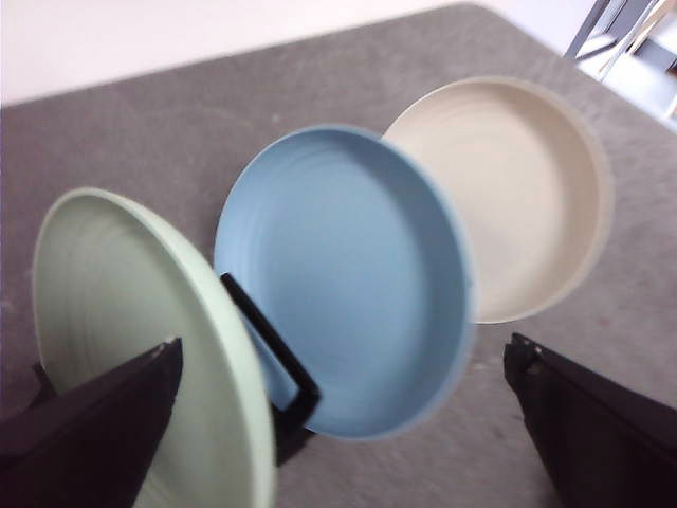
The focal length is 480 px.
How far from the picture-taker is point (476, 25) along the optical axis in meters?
0.857

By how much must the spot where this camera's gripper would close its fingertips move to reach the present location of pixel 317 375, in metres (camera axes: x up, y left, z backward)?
(-0.059, 0.020, -0.211)

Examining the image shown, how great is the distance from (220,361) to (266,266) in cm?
21.5

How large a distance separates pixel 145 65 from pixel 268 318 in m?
0.370

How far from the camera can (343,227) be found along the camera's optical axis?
0.341 metres

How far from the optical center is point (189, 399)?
0.095 m

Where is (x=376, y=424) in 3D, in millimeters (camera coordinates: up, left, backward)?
(-109, -19, -307)

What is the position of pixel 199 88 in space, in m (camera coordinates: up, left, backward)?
(0.198, 0.174, -0.572)

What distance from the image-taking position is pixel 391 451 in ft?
1.173

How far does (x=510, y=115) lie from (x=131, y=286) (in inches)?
12.79

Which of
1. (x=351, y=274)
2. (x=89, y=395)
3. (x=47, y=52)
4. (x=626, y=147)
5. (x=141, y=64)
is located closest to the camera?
(x=89, y=395)

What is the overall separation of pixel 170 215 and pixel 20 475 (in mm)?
417

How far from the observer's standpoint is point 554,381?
0.286ft

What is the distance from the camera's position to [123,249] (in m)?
0.233

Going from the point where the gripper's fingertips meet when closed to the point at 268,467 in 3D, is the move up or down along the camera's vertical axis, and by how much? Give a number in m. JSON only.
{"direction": "down", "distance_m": 0.047}

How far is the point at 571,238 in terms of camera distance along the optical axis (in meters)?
0.375

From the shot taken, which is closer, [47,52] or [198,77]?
[47,52]

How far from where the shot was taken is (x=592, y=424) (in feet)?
0.255

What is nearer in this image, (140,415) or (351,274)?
(140,415)

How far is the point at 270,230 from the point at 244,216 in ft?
0.071

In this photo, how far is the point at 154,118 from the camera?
1.717ft

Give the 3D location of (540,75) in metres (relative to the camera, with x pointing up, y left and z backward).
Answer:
(0.293, -0.316, -0.790)

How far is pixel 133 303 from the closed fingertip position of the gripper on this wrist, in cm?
14.6

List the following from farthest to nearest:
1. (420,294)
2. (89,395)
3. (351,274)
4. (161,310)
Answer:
(351,274) > (420,294) > (161,310) > (89,395)

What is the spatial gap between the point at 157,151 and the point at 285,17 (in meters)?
0.289

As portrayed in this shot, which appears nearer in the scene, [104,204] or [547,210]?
[104,204]

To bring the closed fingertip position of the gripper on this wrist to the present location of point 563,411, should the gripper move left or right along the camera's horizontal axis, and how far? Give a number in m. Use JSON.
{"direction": "right", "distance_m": 0.038}
